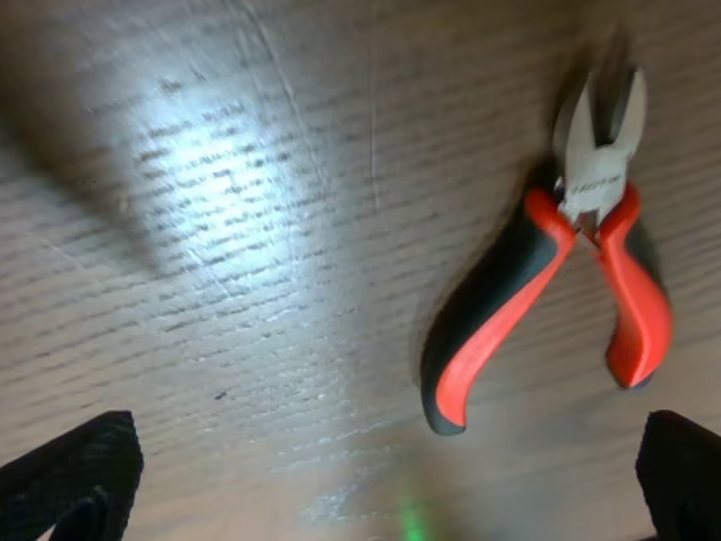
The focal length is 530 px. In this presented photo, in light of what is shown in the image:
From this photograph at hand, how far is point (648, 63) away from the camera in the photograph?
0.096 meters

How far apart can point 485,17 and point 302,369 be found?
0.095 m

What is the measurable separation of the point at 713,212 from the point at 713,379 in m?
0.093

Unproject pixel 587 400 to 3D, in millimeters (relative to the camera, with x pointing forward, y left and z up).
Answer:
(182, -79, -45)

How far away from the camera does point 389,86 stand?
0.301 ft

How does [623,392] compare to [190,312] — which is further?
[623,392]

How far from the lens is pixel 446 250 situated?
0.121 m

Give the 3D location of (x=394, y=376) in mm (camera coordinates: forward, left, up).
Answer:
(151, -10, -30)

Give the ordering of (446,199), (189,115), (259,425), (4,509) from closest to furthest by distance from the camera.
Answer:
(4,509), (189,115), (446,199), (259,425)

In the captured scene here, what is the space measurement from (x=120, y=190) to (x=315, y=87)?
0.040 m

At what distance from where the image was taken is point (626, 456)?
0.729 feet

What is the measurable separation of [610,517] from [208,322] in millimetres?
255

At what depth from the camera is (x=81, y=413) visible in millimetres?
139

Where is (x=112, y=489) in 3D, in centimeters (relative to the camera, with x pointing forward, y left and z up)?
(9.0, 4.1, -3.6)

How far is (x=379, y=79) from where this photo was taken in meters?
0.091

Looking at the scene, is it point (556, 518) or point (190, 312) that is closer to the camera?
point (190, 312)

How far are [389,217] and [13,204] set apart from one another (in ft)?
0.227

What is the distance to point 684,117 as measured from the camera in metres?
0.106

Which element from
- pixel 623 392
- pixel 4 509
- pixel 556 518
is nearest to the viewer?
pixel 4 509

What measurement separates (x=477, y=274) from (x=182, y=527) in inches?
5.63

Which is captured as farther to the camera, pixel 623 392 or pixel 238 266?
pixel 623 392

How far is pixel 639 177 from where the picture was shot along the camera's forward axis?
116 millimetres

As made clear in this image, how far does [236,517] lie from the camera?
19.4cm
